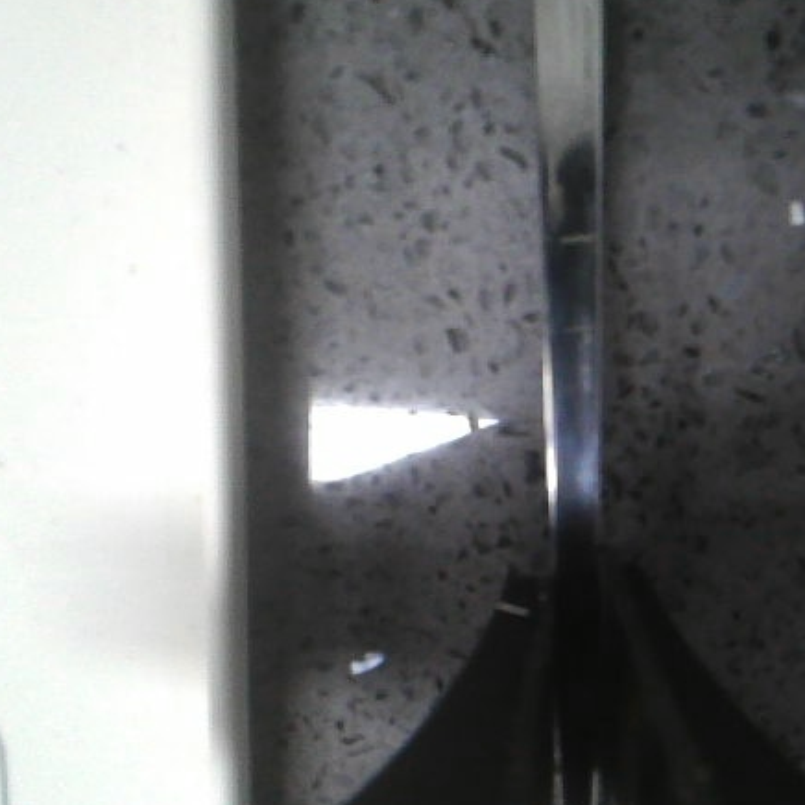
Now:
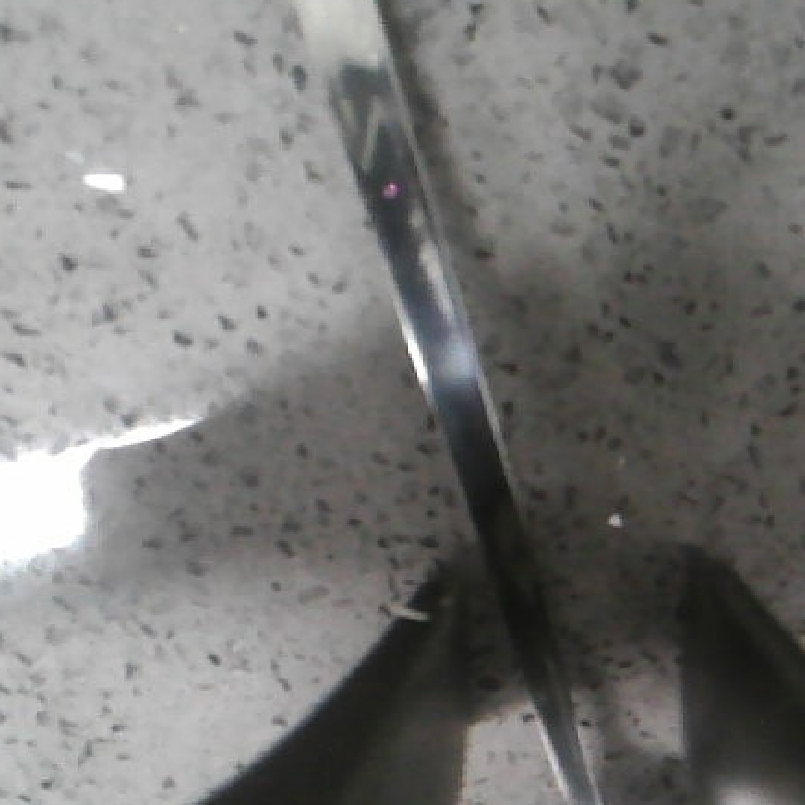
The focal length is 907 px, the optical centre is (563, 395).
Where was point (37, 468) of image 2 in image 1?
out of view
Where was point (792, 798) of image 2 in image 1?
on the gripper
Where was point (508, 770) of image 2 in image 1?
out of view
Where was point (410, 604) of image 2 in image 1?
on the gripper
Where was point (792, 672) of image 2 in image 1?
on the gripper
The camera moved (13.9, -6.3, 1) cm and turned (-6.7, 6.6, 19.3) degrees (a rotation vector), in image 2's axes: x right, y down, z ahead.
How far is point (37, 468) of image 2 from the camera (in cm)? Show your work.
Match in image 1: out of view, so can't triangulate
Depth by eye ≈ 11.2 cm
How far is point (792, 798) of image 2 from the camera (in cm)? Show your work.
Match in image 1: it moves with the camera, so can't triangulate
Depth by eye ≈ 7.8 cm
